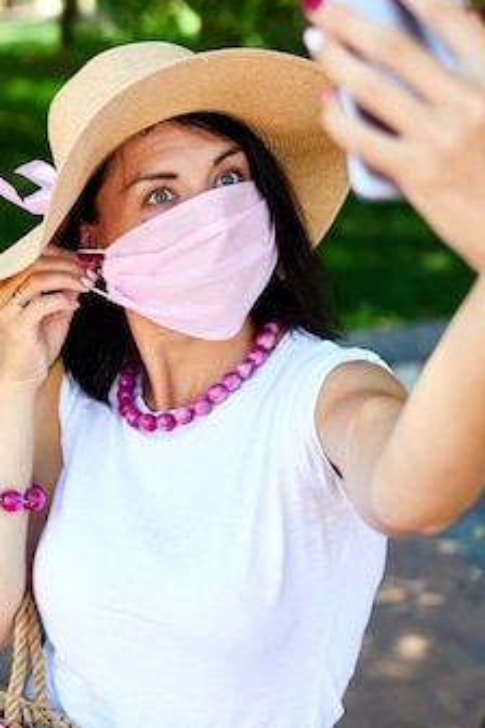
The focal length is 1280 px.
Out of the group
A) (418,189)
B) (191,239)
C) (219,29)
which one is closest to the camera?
(418,189)

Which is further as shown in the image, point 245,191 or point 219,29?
point 219,29

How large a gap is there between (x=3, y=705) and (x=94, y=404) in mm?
440

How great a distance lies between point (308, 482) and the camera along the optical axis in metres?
1.61

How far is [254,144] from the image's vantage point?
6.03ft

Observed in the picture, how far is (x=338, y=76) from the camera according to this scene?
902 mm

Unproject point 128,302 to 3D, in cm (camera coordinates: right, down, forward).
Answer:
(-16, -8, 175)

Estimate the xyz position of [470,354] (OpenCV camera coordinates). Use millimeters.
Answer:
(182, -8, 1040)

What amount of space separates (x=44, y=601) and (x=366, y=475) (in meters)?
0.60

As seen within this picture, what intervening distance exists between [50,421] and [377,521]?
75 cm

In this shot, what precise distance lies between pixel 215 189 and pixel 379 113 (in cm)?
86

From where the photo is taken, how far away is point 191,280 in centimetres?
170

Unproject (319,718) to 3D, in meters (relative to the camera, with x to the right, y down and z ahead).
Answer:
(0.10, 0.47, 1.74)

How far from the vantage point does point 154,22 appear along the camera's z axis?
22.7 ft

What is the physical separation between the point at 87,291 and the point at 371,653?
2.90m

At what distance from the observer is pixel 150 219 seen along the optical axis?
1708 millimetres

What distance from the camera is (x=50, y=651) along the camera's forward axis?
1918mm

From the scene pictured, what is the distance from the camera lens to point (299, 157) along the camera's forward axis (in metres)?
1.93

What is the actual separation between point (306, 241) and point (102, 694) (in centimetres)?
71

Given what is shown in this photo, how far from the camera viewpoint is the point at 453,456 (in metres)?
1.13

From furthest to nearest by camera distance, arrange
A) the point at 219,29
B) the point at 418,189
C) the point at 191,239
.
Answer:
the point at 219,29
the point at 191,239
the point at 418,189

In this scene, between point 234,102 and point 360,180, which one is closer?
point 360,180

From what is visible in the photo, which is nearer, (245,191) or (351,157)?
(351,157)
